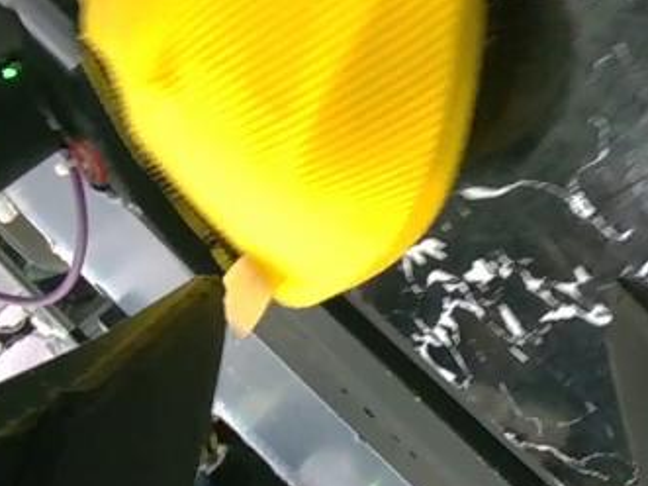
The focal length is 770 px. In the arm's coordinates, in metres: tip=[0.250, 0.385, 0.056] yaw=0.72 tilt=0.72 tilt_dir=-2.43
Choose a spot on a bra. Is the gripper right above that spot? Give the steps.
Bra: pixel (286, 46)
Going straight down, the gripper lands at: (545, 160)
Offset right in the image ≈ -0.040 m
Offset up in the image ≈ 0.033 m
Image right, in the arm's axes = (cos(yaw), sin(yaw)) = (cos(0.72), sin(0.72)) = (0.752, 0.659)
Image up, in the arm's axes = (-sin(yaw), cos(yaw)) = (-0.659, 0.752)
Move = offset right × image right + offset up × image up = -0.040 × (0.752, 0.659) + 0.033 × (-0.659, 0.752) = (-0.052, -0.002) m
New position = tip + move = (0.250, 0.385) + (-0.052, -0.002) = (0.198, 0.383) m
Length of the move = √((-0.052)² + (-0.002)²) = 0.052 m
Lined up (within 0.02 m)? 0.052 ≥ 0.02, so no
